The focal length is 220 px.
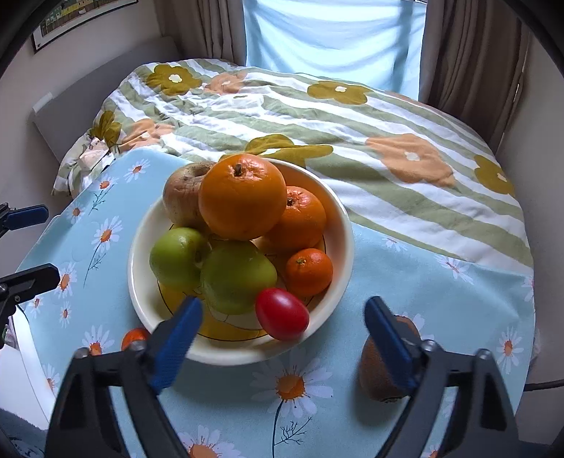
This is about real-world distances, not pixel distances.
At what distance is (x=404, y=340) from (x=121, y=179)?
415 mm

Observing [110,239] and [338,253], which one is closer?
[338,253]

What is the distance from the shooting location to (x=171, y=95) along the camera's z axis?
862 mm

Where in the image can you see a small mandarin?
(134, 338)

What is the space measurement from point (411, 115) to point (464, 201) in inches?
17.77

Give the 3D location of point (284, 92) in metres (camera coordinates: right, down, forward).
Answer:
(0.009, -0.569, 0.803)

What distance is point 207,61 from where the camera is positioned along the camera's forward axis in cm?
107.1

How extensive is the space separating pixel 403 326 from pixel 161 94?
123.7 centimetres

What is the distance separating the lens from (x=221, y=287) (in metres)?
0.138

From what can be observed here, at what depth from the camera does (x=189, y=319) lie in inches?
3.54

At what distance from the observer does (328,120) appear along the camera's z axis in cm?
67.3

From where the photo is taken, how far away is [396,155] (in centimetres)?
55.1

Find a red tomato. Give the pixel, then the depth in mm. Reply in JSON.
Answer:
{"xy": [283, 313], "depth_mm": 118}

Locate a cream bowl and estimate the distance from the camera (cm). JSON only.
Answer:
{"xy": [339, 224], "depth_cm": 18.0}

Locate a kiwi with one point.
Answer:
(381,373)

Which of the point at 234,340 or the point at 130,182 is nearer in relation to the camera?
the point at 234,340

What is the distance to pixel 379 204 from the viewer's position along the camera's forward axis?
46.7 cm

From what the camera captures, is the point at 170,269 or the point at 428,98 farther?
the point at 428,98

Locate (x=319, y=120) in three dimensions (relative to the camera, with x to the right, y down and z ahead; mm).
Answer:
(125, -367, 680)

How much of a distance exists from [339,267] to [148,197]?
259 mm

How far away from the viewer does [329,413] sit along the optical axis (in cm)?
12.2
